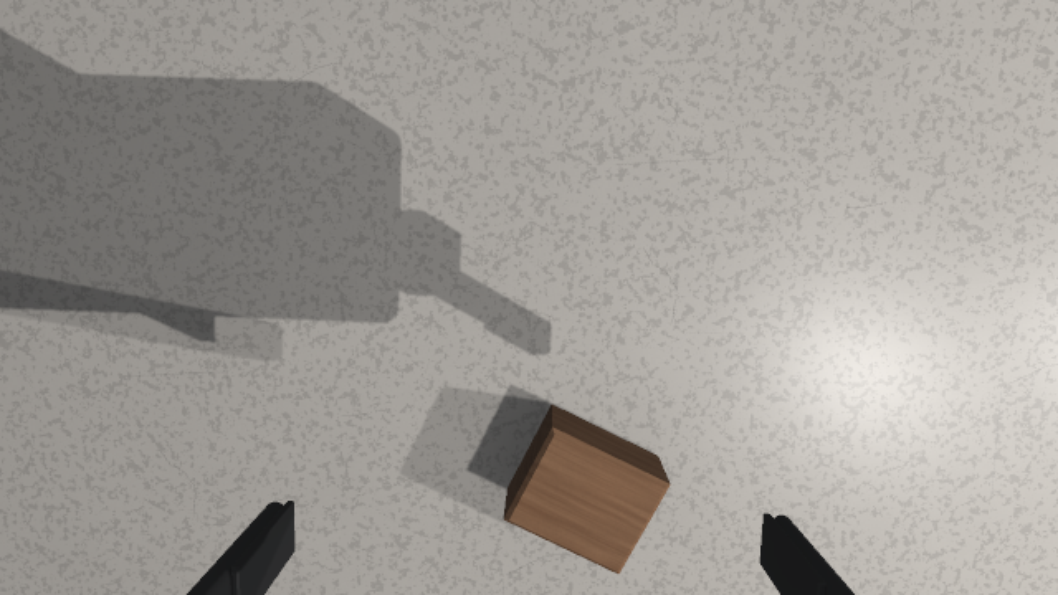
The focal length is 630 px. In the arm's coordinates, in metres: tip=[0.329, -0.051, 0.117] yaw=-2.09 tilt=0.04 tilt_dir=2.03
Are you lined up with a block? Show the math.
Block: at (586, 490)
Going straight down, the gripper lands at: (534, 402)
Error right in the image ≈ 0.016 m
Error up in the image ≈ -0.017 m
Image right, in the arm's axes = (cos(yaw), sin(yaw)) = (cos(-2.09), sin(-2.09)) = (-0.496, -0.868)
Image up, in the arm's axes = (-sin(yaw), cos(yaw)) = (0.868, -0.496)
Move = error right · image right + error up · image up = 0.016 · (-0.496, -0.868) + (-0.017) · (0.868, -0.496) = (-0.023, -0.005) m
New position = tip + move = (0.329, -0.051) + (-0.023, -0.005) = (0.306, -0.056) m
Length of the move = √((-0.023)² + (-0.005)²) = 0.024 m
Lined up (within 0.02 m)? 0.024 ≥ 0.02, so no
